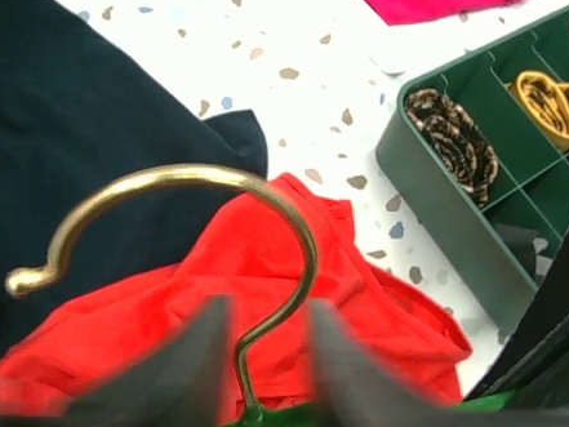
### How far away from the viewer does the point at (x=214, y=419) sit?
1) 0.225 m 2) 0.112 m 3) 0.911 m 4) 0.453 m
2) 0.112 m

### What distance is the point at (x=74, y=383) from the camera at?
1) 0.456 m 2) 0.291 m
2) 0.291 m

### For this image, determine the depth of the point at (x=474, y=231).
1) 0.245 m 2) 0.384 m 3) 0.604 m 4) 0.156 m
2) 0.384 m

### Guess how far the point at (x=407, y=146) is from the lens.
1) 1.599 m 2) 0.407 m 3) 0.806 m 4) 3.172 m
2) 0.407 m

